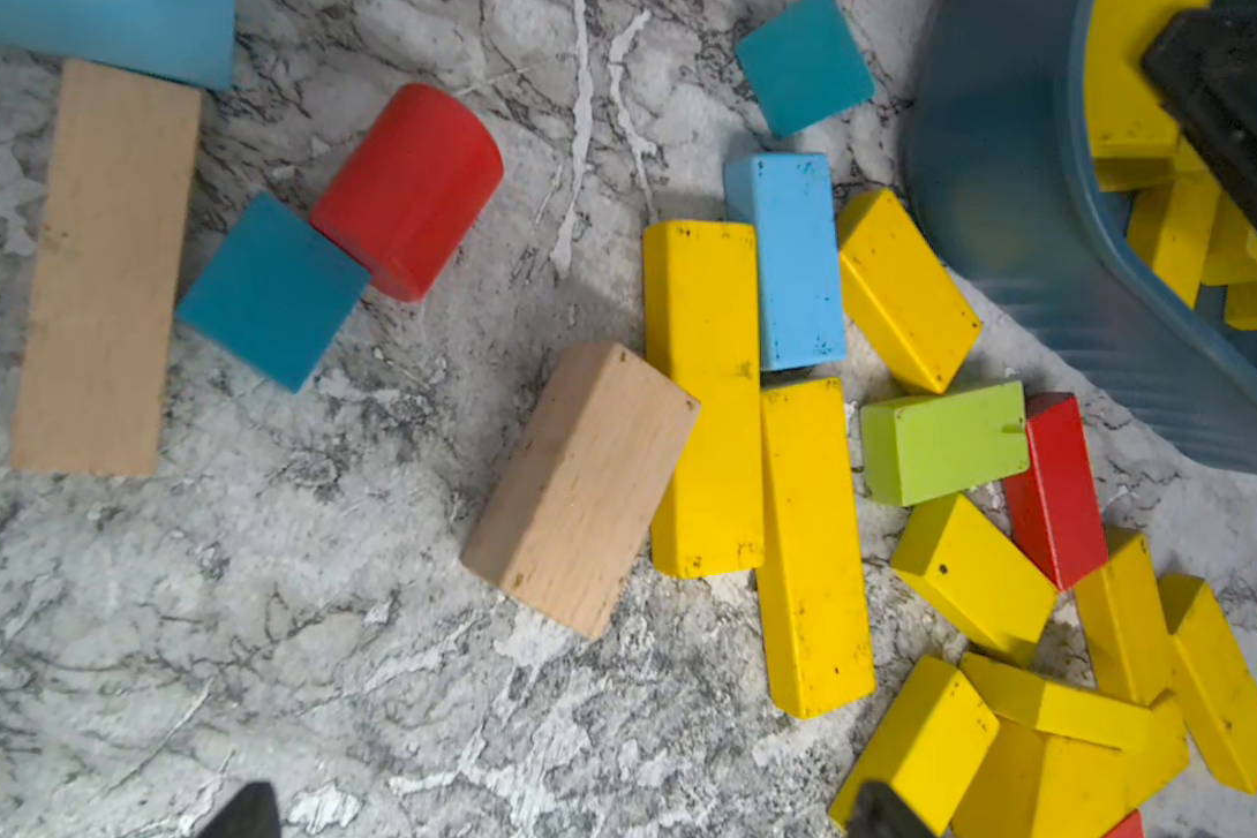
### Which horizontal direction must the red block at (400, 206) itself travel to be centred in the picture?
right

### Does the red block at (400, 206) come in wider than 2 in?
no

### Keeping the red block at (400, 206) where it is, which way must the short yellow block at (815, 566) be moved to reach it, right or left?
left

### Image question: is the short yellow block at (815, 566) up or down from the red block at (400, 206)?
down

